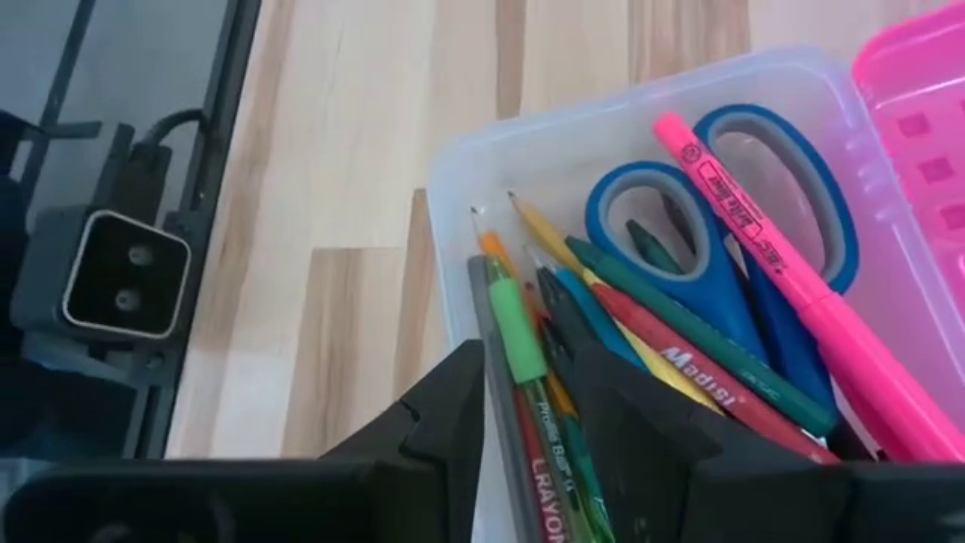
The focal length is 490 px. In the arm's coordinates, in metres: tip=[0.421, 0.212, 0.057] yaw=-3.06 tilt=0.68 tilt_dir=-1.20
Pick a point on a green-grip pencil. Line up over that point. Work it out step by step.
Green-grip pencil: pixel (510, 338)
Where the gripper would land: (550, 376)
Error right in the image ~ -0.012 m
Error up in the image ~ 0.012 m
Image right, in the arm's axes = (cos(yaw), sin(yaw)) = (cos(-3.06), sin(-3.06)) = (-0.997, -0.082)
Image up, in the arm's axes = (-sin(yaw), cos(yaw)) = (0.082, -0.997)
Move = error right * image right + error up * image up = -0.012 * (-0.997, -0.082) + 0.012 * (0.082, -0.997) = (0.013, -0.011) m
Target = tip + move = (0.421, 0.212) + (0.013, -0.011) = (0.434, 0.201) m
Distance to move = sqrt(0.013**2 + (-0.011)**2) = 0.017 m
Lined up already (within 0.02 m)? 0.017 < 0.02, so yes
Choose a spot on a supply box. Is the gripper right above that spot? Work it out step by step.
Supply box: pixel (453, 227)
Where the gripper would land: (550, 376)
Error right in the image ~ -0.038 m
Error up in the image ~ 0.061 m
Image right, in the arm's axes = (cos(yaw), sin(yaw)) = (cos(-3.06), sin(-3.06)) = (-0.997, -0.082)
Image up, in the arm's axes = (-sin(yaw), cos(yaw)) = (0.082, -0.997)
Move = error right * image right + error up * image up = -0.038 * (-0.997, -0.082) + 0.061 * (0.082, -0.997) = (0.043, -0.058) m
Target = tip + move = (0.421, 0.212) + (0.043, -0.058) = (0.464, 0.154) m
Distance to move = sqrt(0.043**2 + (-0.058)**2) = 0.072 m
Lined up (within 0.02 m)? 0.072 >= 0.02, so no
